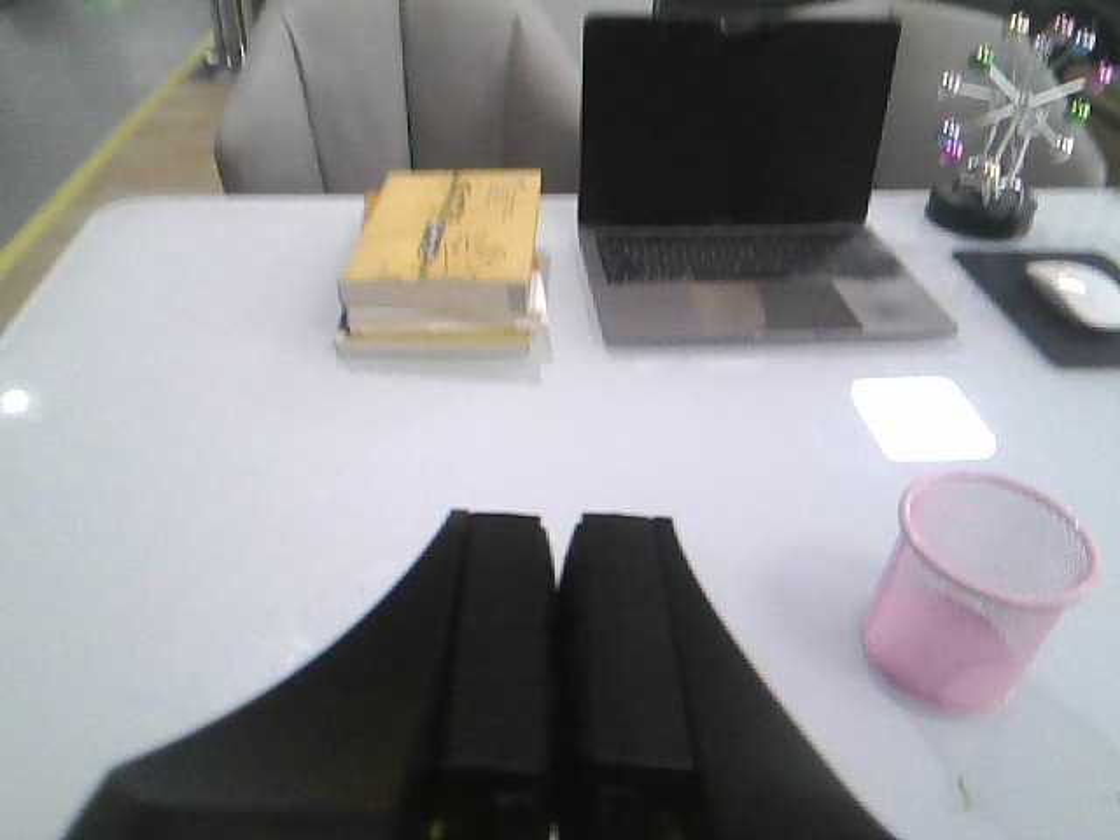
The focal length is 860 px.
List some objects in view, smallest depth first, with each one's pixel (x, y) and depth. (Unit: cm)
pink cup: [982, 566], 46.1 cm
white square sticky note: [912, 419], 63.8 cm
yellow book: [464, 240], 69.9 cm
computer mouse: [1084, 293], 75.2 cm
black mouse pad: [1001, 275], 81.7 cm
black laptop: [727, 170], 84.3 cm
decorative tree lamp: [987, 196], 88.8 cm
gray chair: [329, 95], 109.3 cm

